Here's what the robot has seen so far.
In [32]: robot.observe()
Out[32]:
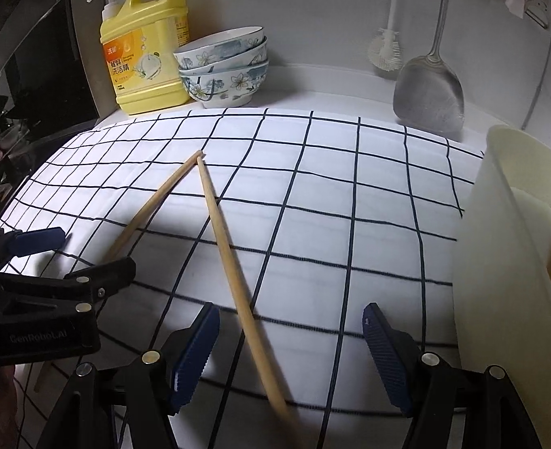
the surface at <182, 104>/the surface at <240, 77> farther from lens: the surface at <182, 104>
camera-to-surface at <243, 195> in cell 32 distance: 17.8 cm
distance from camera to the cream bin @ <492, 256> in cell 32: 7.2 cm
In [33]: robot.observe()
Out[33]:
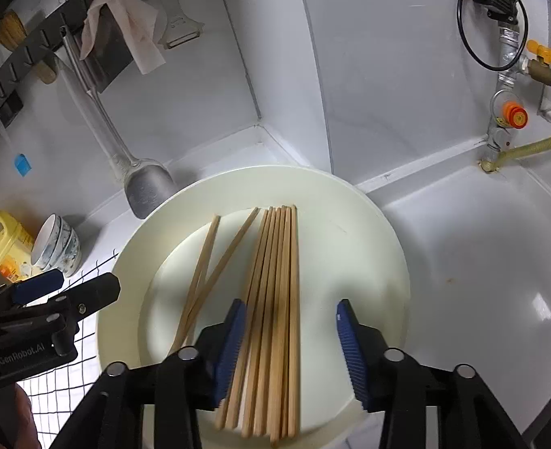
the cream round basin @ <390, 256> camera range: 17.6 cm
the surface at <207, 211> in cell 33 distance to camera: 30.4 cm
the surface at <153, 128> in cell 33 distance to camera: 38.5 cm
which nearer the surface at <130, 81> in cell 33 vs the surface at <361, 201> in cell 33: the surface at <361, 201> in cell 33
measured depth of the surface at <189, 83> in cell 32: 25.4 cm
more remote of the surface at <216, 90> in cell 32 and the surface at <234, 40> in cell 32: the surface at <216, 90> in cell 32
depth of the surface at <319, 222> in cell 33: 26.8 cm
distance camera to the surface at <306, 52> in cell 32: 29.7 cm
